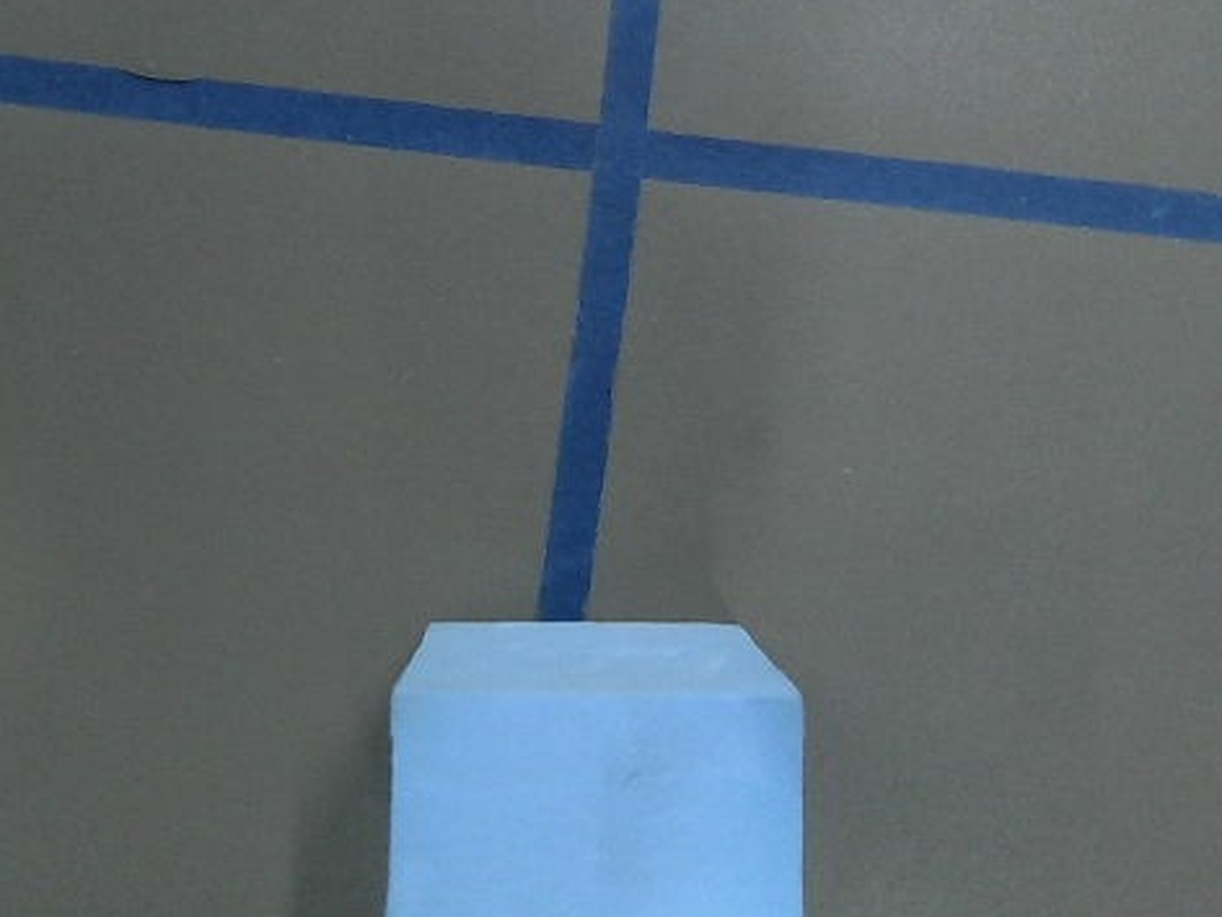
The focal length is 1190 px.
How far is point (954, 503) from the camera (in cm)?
23.6
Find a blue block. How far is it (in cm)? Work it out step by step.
Location: (596, 775)
Opposite edges: (394, 792), (801, 792)
Span in the image = 801 - 394 = 407 px
True span ≈ 5.9 cm
Distance from the camera = focal length * true span / span in the image = 1190 * 5.9 / 407 = 17.3 cm
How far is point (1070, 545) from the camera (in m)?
0.235
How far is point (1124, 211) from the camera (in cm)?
23.9
